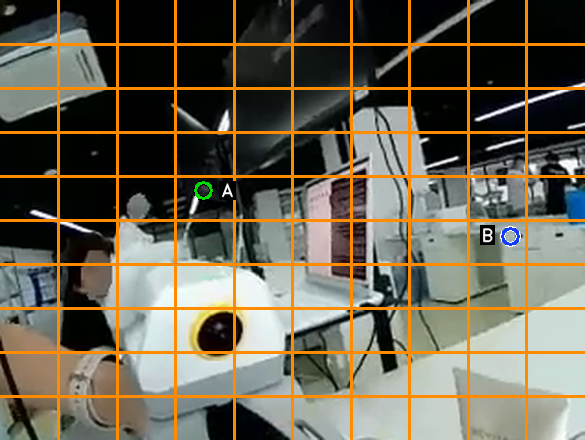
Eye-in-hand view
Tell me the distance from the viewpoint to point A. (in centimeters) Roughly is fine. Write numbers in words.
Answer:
one hundred sixty-five centimetres
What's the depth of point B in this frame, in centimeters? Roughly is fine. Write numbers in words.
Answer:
two hundred seventy centimetres
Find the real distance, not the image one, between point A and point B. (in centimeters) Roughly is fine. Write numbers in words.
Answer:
two hundred thirty-four centimetres
